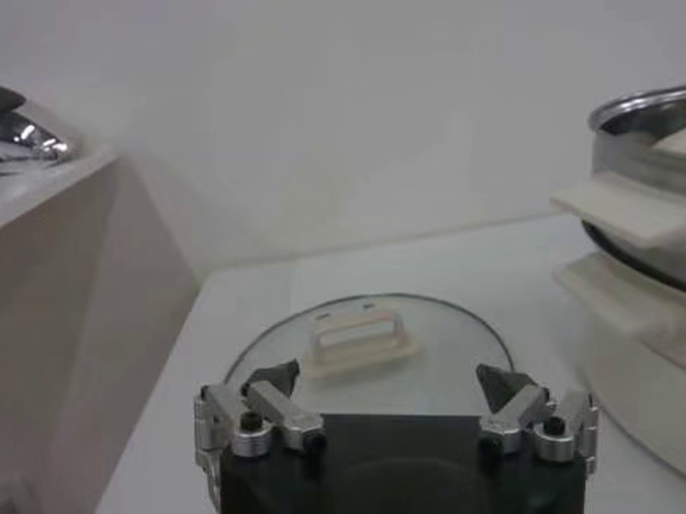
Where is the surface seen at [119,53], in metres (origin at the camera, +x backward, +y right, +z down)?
(-0.587, -0.277, -0.252)

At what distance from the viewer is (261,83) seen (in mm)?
606

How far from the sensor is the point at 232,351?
51.9 centimetres

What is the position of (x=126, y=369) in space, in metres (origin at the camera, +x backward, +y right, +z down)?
(-0.798, -0.365, 0.190)

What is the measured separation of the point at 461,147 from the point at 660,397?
44.3 cm

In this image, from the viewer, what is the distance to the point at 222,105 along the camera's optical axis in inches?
24.31

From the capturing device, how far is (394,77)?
60.7 centimetres

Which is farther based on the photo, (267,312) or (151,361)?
(151,361)

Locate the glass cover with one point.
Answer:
(363, 349)

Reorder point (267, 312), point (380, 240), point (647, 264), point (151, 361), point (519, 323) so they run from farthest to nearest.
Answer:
point (151, 361) → point (380, 240) → point (267, 312) → point (519, 323) → point (647, 264)

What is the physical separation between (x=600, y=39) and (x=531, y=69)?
0.10m

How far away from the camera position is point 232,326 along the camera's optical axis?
566 millimetres

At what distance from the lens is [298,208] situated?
0.68 meters

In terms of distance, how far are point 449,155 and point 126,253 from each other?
1.639ft

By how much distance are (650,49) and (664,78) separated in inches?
1.94

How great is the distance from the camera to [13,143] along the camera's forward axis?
56.0cm

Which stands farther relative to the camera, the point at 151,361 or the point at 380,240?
the point at 151,361

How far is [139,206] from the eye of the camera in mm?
675
